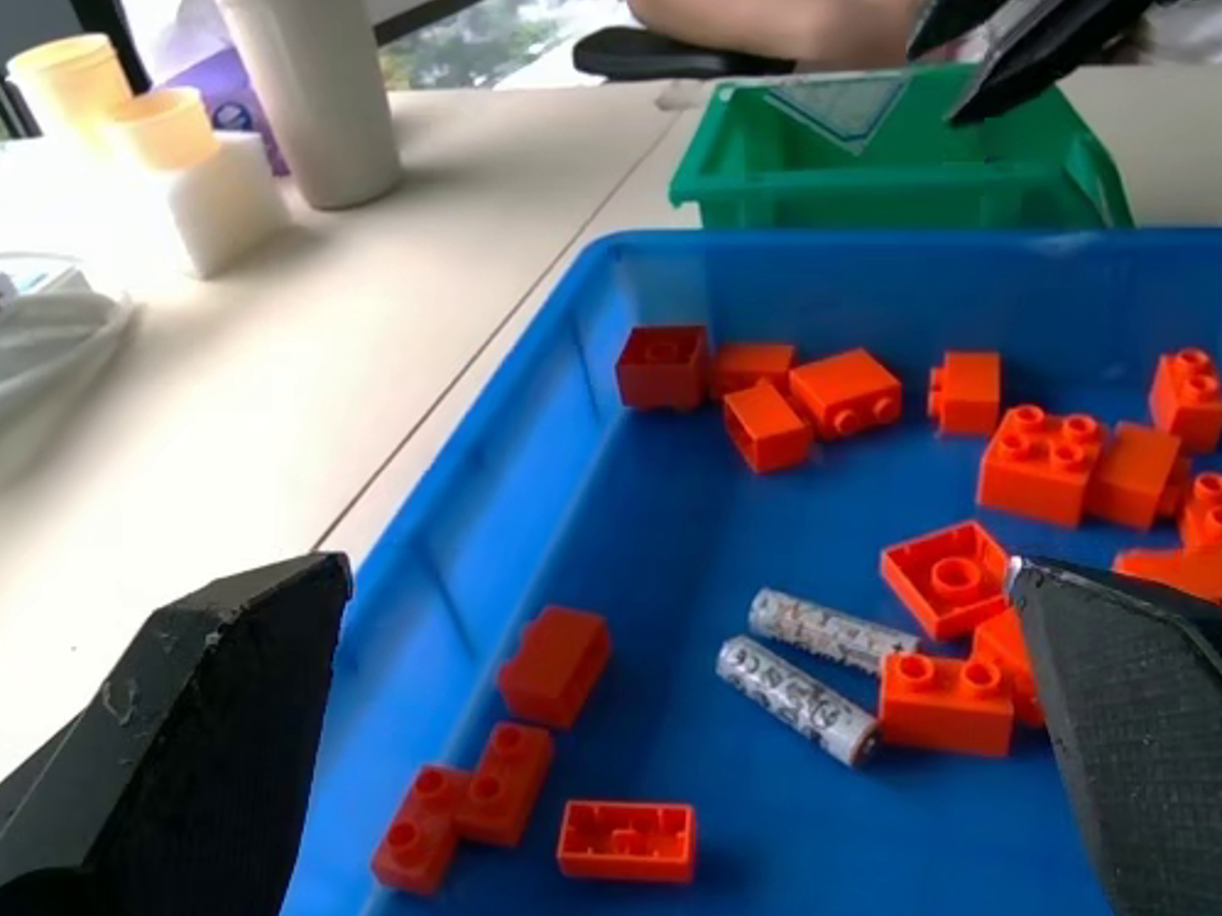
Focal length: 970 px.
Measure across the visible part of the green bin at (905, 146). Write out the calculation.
True size ≈ 16.9 cm
Edges: (688, 150), (1100, 144)
Size in pixels = √((1100 − 688)² + (150 − 144)²) = 412 px
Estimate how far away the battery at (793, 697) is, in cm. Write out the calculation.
True size ≈ 4.7 cm
Edges: (723, 650), (869, 748)
Size in pixels = √((869 − 723)² + (748 − 650)²) = 176 px
Depth = focal length × true size ÷ size in pixels = 970 × 4.7 ÷ 176 = 25.9 cm
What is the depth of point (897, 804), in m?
0.23
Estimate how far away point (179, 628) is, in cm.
7.3
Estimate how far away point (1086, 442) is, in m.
0.28
